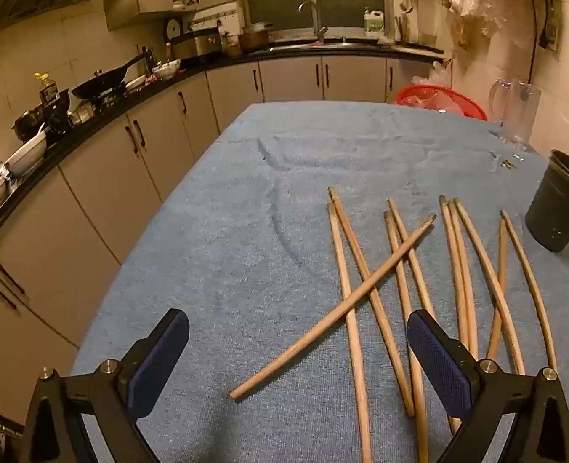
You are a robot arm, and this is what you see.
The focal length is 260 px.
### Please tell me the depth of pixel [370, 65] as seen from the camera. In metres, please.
about 1.164 m

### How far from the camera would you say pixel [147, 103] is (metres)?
about 0.946 m

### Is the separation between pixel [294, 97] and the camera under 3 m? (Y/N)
Y

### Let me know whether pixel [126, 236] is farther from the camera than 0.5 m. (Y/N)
Y

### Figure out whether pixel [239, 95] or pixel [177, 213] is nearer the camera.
pixel [177, 213]

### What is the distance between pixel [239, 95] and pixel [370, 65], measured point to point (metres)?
about 0.817 m

